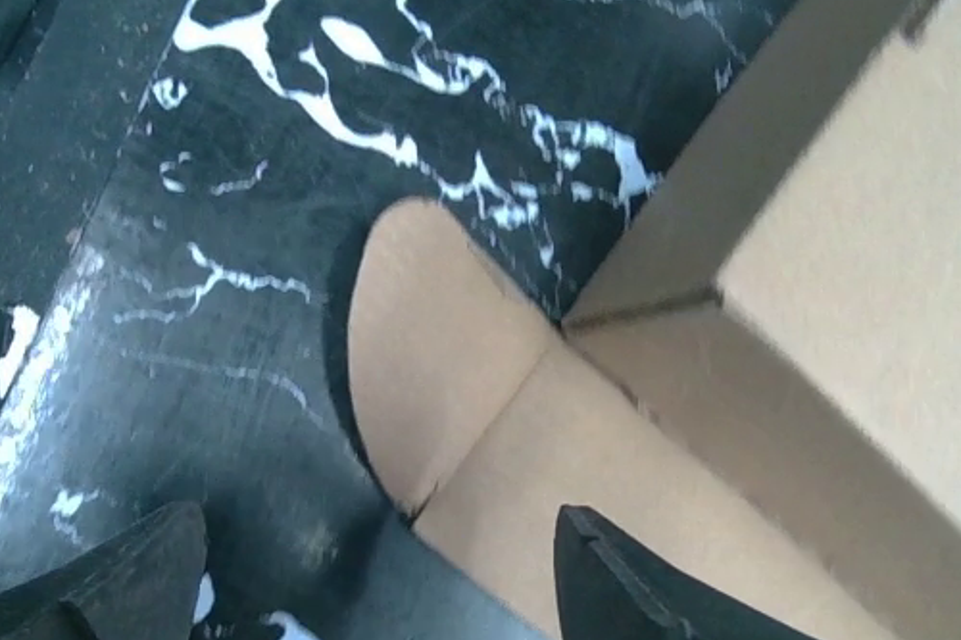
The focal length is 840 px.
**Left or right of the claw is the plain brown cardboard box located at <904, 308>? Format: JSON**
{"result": "right"}

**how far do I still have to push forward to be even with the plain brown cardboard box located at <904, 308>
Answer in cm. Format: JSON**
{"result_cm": 2.6}

